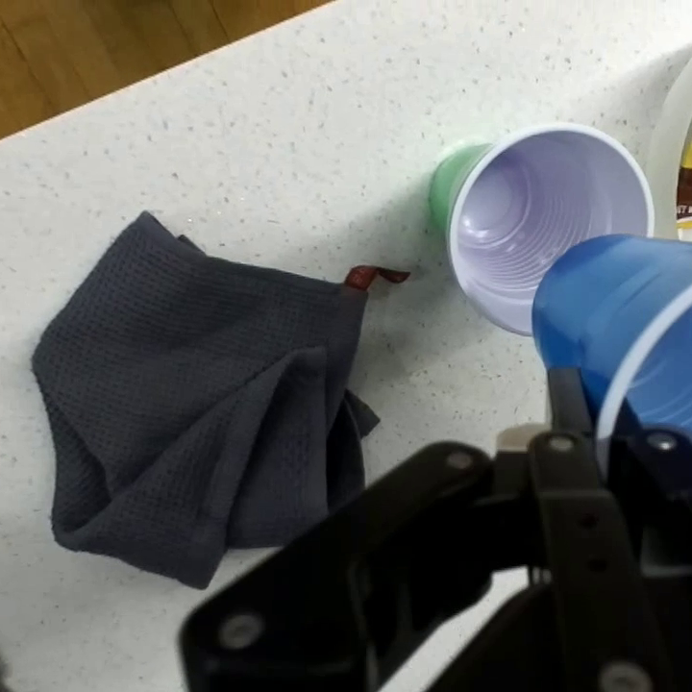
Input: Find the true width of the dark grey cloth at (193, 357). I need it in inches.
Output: 7.3
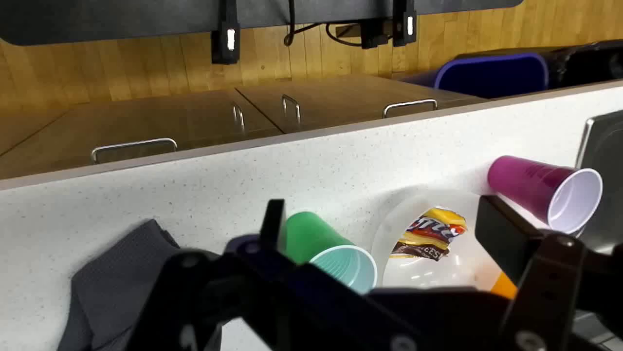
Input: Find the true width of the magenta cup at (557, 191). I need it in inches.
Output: 3.0
